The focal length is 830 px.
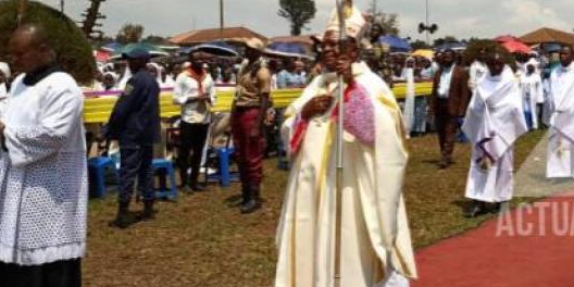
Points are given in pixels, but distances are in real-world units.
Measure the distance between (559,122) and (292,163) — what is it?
7934mm

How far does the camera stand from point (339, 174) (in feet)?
12.7

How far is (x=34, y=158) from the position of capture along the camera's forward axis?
5178 millimetres

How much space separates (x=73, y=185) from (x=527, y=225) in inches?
193

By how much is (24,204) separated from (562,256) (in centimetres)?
449

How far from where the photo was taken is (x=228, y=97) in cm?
1313

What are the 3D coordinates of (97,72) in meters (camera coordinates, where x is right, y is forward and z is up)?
(-3.80, 16.80, 1.43)

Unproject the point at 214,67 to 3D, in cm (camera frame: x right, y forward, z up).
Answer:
(-188, 2166, 197)

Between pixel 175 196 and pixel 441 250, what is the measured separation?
426 centimetres

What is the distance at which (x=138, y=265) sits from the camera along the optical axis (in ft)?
24.5

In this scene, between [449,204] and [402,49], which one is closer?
[449,204]

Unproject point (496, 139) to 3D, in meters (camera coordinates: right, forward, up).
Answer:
(2.32, 9.04, 0.04)

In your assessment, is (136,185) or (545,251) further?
(136,185)

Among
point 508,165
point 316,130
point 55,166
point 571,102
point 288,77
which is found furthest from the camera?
point 288,77

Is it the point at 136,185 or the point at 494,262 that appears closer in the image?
the point at 494,262

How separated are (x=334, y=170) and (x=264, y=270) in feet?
10.4

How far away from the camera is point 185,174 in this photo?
11.1 metres

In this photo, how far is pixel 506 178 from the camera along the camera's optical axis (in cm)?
896

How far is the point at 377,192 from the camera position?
3960mm

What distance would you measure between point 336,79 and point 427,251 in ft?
12.0

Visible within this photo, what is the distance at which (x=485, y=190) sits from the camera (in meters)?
8.93

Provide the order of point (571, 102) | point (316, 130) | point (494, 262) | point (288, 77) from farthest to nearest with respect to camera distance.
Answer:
point (288, 77), point (571, 102), point (494, 262), point (316, 130)

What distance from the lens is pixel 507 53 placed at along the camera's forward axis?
33.1 ft
